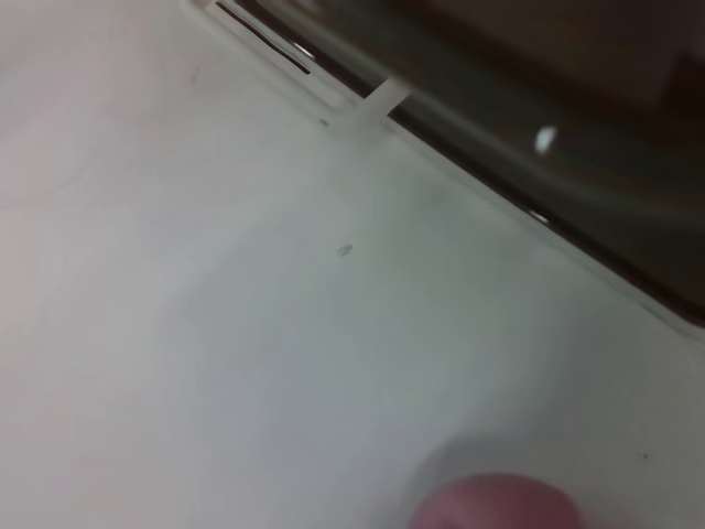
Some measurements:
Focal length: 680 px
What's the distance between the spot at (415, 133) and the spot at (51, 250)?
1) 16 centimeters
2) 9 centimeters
1
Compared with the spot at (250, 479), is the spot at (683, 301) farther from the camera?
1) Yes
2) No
2
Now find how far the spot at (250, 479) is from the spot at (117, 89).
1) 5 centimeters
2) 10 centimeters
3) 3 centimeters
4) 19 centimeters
4
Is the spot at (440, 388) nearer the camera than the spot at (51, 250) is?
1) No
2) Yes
2
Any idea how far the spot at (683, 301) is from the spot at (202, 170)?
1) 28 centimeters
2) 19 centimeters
2
